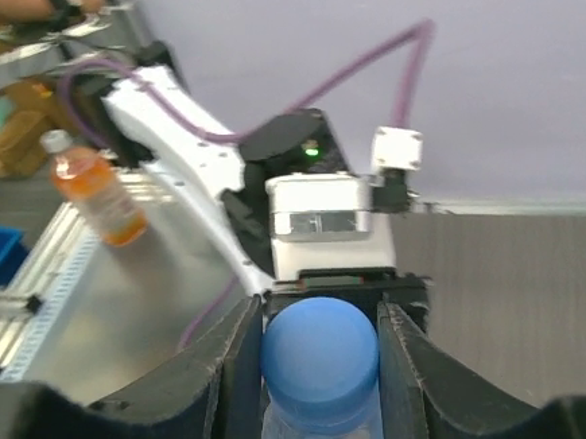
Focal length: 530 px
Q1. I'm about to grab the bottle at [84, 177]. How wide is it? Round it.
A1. 3 in.

